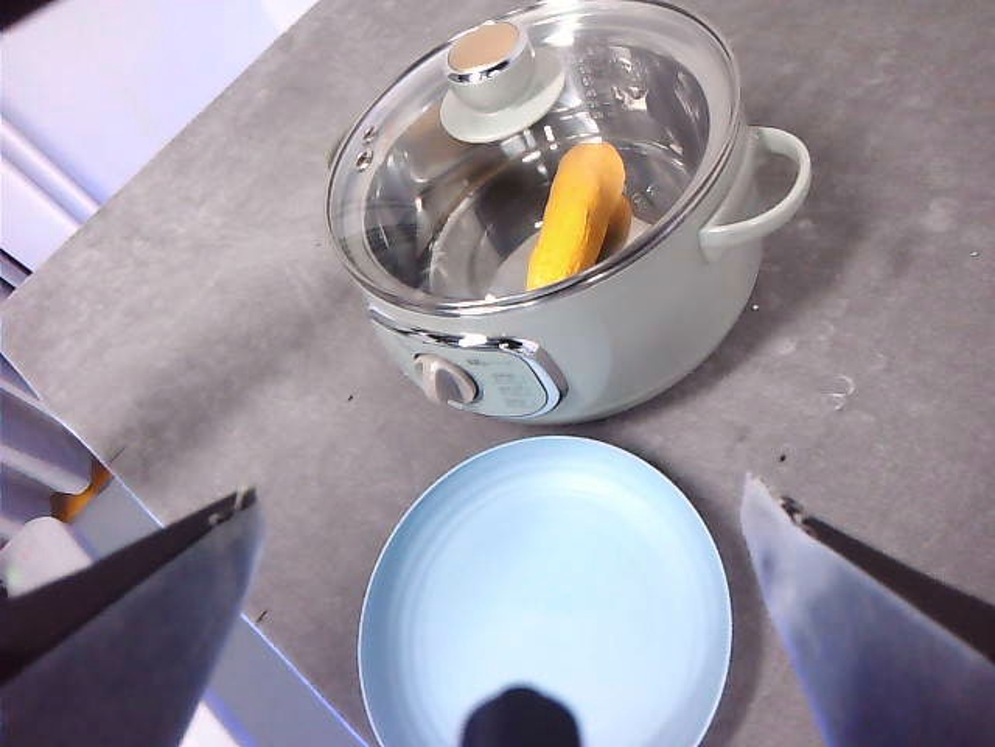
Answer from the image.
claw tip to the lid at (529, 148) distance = 40.4 cm
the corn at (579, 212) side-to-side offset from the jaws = 4.2 cm right
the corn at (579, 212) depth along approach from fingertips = 30.8 cm
